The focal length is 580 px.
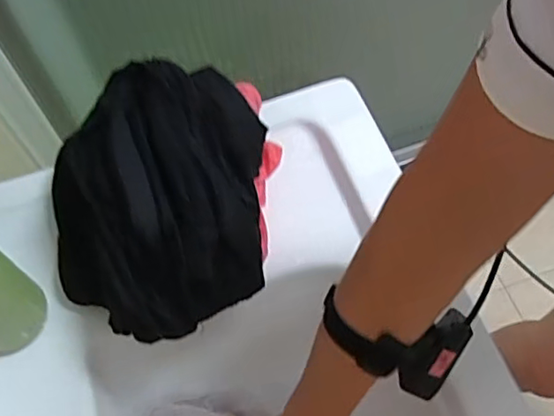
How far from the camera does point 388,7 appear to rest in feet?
3.765

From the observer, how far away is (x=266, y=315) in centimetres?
61.6

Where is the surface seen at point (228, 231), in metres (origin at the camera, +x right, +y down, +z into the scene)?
(-0.043, 0.021, 0.514)

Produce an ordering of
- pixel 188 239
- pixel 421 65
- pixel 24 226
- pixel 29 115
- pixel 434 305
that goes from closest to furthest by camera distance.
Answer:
pixel 434 305 → pixel 188 239 → pixel 24 226 → pixel 29 115 → pixel 421 65

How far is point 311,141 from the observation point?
63.9 cm

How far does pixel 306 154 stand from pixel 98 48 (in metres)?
0.518

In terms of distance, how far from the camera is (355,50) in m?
1.220

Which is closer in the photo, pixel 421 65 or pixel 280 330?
pixel 280 330

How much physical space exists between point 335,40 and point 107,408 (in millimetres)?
859

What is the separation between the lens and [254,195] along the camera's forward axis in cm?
53.7

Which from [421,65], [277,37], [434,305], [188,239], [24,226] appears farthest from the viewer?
[421,65]

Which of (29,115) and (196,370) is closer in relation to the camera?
(196,370)

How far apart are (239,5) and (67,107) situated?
35.1cm

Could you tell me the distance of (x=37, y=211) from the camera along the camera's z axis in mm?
618

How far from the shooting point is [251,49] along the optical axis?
114.2cm

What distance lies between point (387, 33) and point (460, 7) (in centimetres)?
15.6

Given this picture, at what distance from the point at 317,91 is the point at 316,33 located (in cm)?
52.3

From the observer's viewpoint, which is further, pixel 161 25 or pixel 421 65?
pixel 421 65

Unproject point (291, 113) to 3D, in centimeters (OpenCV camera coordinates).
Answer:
(1.7, -11.2, 68.7)

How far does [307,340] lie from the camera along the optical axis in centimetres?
61.6

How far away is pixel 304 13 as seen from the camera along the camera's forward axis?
1.105 m

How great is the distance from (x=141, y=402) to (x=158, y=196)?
0.256m

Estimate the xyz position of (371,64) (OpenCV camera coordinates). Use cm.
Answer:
(20.6, -31.2, 126.1)
